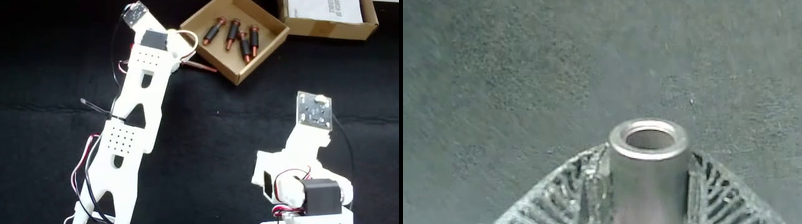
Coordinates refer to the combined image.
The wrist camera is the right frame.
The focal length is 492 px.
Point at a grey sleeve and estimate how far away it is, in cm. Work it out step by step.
Location: (647, 202)
Endpoints: (614, 200), (687, 197)
Size in pixels = sqrt((687 - 614)^2 + (200 - 197)^2) = 73 px
Actual size: about 1.9 cm
Distance from the camera = focal length * actual size / size in pixels = 492 * 1.9 / 73 = 12.8 cm
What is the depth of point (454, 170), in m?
0.255
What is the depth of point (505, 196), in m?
0.252
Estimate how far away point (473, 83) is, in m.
0.252
